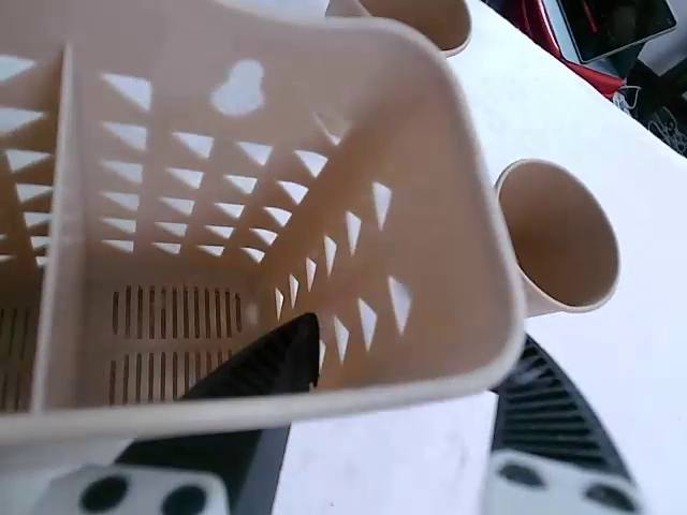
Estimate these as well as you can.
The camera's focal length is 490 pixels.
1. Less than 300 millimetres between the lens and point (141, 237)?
Yes.
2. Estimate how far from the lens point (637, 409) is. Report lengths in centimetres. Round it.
It's 33 centimetres away.
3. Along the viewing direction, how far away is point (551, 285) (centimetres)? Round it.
25 centimetres, roughly.
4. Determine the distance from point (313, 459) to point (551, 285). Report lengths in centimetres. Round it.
Just about 14 centimetres.
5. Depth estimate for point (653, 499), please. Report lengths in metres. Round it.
Its depth is about 0.31 metres.
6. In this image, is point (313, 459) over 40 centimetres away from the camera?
No.
